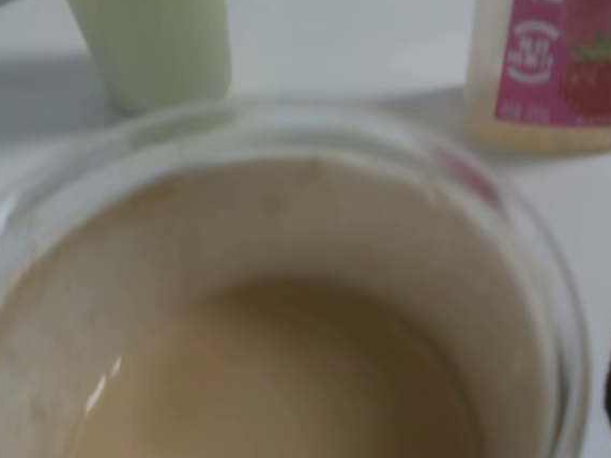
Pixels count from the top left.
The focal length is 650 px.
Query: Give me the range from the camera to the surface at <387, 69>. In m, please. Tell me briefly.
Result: Looking through the camera, the surface at <387, 69> is about 0.191 m away.
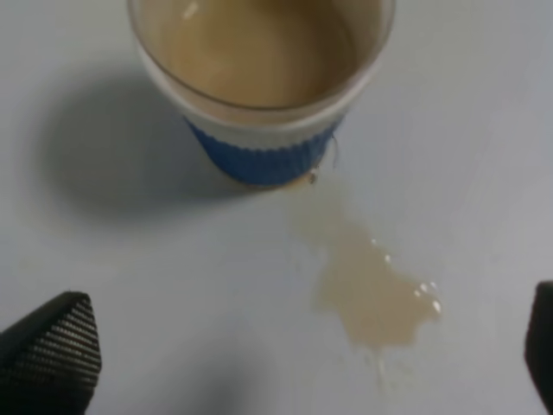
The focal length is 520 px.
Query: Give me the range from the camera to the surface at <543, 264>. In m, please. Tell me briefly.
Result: Looking through the camera, the surface at <543, 264> is about 0.200 m away.
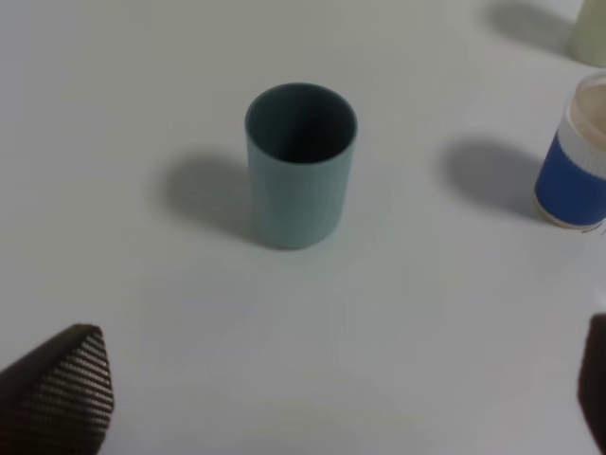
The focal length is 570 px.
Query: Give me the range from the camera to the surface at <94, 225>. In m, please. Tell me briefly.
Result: Looking through the camera, the surface at <94, 225> is about 0.401 m away.
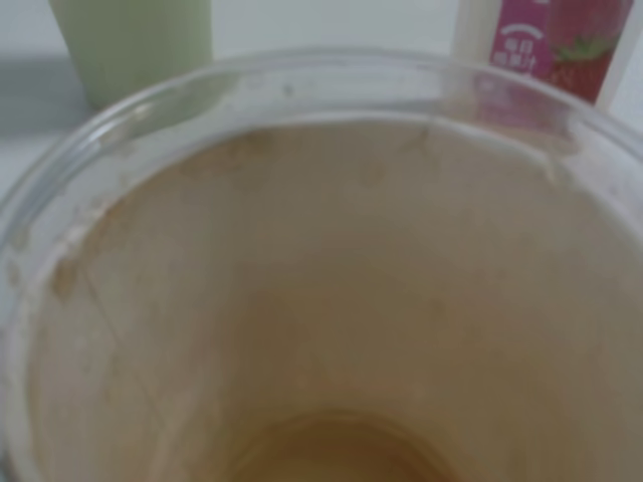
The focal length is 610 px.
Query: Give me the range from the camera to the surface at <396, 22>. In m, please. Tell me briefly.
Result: Looking through the camera, the surface at <396, 22> is about 0.274 m away.
